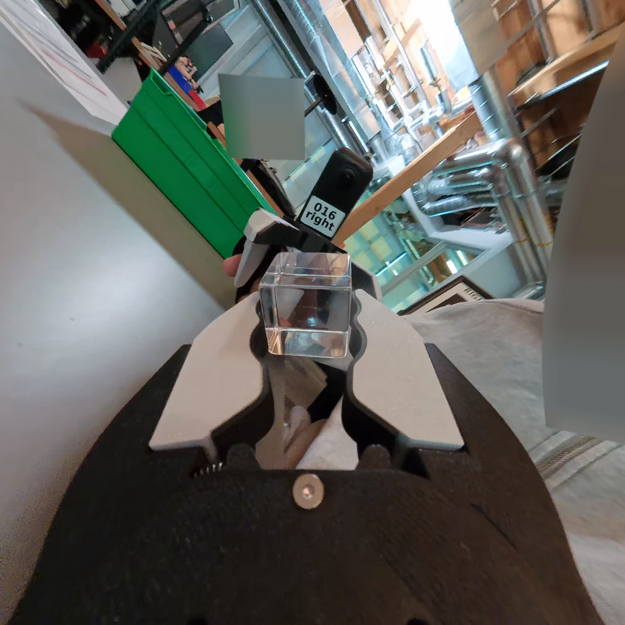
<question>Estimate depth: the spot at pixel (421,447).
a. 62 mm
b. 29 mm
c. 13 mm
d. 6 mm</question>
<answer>a</answer>
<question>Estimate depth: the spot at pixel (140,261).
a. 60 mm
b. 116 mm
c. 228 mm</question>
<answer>c</answer>
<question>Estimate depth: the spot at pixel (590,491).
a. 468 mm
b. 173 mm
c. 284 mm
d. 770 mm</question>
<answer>b</answer>
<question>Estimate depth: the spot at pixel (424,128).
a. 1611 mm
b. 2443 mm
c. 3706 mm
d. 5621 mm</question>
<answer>c</answer>
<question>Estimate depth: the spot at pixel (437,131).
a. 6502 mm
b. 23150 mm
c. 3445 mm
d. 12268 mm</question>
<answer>c</answer>
